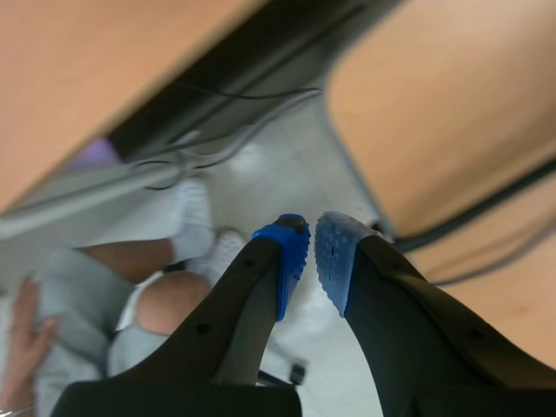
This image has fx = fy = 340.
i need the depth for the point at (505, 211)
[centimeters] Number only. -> 31.0
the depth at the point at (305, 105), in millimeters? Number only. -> 1041
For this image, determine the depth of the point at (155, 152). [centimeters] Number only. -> 65.8
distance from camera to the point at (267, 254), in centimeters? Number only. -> 9.4
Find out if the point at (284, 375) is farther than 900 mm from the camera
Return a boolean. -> True
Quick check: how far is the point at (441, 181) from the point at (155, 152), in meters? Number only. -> 0.528
